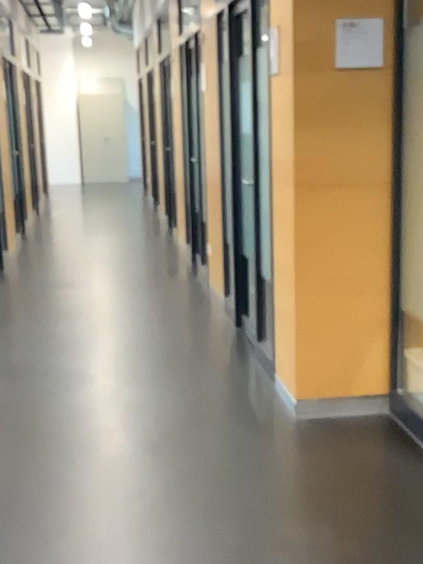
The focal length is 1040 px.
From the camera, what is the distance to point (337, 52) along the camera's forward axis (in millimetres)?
4595

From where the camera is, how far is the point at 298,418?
4.82 metres

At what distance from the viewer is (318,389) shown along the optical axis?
16.1ft

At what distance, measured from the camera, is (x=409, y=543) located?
339 centimetres

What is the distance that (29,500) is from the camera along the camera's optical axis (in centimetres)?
387

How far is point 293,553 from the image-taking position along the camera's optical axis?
334 cm

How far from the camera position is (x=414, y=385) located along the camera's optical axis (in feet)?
16.2

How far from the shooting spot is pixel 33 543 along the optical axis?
3461mm

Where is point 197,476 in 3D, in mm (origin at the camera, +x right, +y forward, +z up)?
(-56, 4094, -775)

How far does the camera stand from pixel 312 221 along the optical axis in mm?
4698
